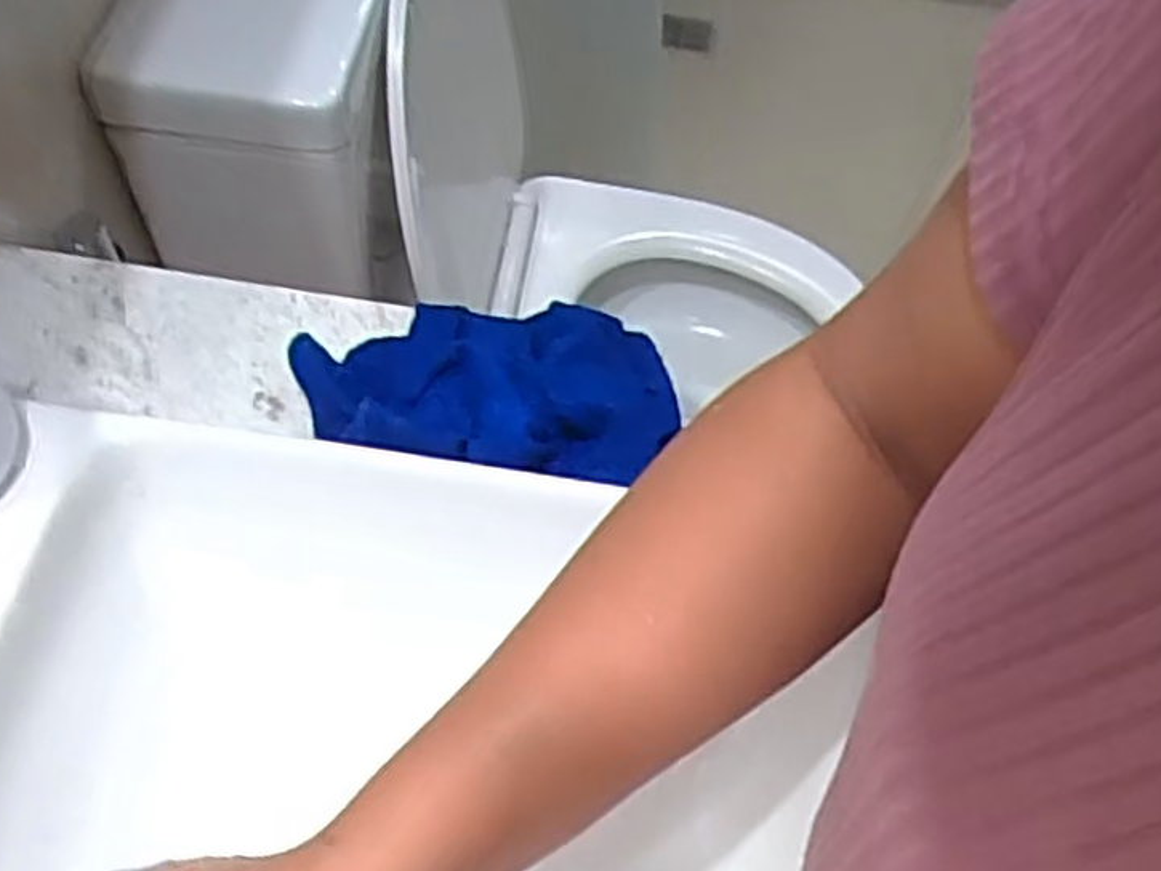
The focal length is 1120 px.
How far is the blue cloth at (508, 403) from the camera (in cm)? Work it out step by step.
Edge pixels: (287, 349), (681, 411)
Real size ~ 18.6 cm
Size in the image = sqrt((681 - 287)**2 + (411 - 349)**2) = 399 px
Depth = focal length * real size / size in the image = 1120 * 18.6 / 399 = 52.2 cm
